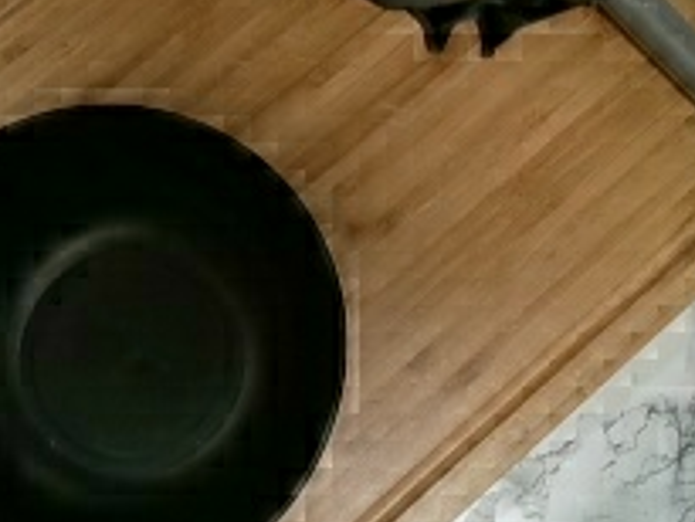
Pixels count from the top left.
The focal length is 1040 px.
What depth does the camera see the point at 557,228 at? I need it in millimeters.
About 431 mm.

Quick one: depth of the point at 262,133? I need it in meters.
About 0.434 m.

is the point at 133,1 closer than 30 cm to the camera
Nope.

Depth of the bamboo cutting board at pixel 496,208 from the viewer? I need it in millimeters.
About 431 mm.

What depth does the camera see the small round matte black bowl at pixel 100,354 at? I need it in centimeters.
About 41.5 cm.

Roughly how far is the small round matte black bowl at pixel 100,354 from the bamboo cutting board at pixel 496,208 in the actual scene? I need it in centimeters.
About 17.1 cm.

